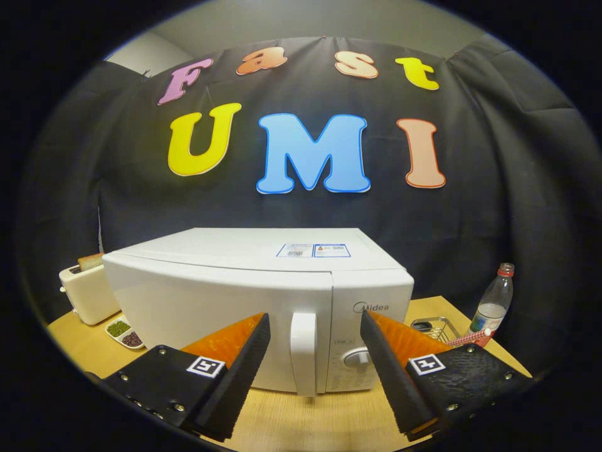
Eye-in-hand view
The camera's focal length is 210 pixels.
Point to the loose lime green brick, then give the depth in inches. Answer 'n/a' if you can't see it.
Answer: n/a
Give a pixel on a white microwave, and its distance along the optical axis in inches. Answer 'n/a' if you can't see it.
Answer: <236, 295>, 5.9 inches
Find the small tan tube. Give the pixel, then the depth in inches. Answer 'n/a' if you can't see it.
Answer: n/a
